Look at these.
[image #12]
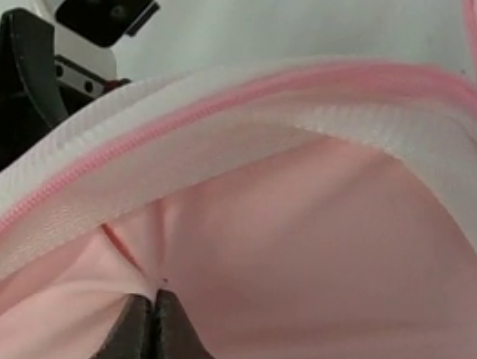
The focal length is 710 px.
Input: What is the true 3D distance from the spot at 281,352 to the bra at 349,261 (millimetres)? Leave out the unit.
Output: 25
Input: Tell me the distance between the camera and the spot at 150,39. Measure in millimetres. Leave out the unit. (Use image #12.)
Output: 562
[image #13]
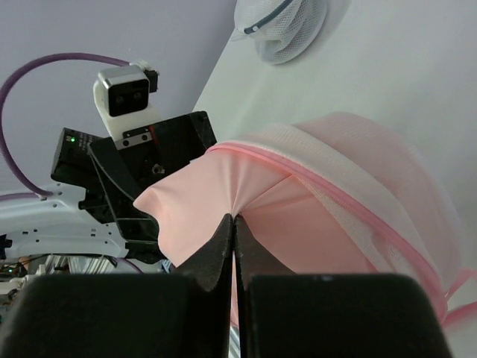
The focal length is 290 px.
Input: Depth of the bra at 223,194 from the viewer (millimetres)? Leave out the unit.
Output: 167
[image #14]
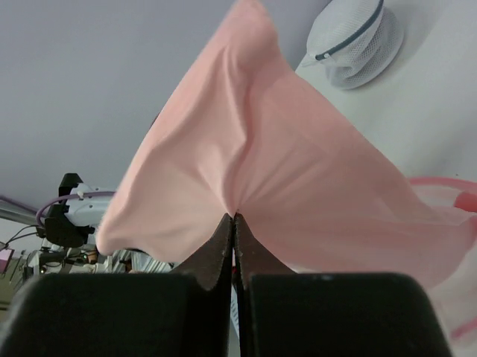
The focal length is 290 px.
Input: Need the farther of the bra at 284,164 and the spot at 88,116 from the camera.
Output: spot at 88,116
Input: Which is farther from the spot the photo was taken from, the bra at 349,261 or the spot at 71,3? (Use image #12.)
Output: spot at 71,3
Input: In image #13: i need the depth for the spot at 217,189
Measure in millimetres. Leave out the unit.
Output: 171
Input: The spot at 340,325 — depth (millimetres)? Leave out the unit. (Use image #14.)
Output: 31
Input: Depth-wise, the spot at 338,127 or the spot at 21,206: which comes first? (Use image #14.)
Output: spot at 338,127
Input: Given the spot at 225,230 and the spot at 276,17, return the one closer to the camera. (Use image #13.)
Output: spot at 225,230
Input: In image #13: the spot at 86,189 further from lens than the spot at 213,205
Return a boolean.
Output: true
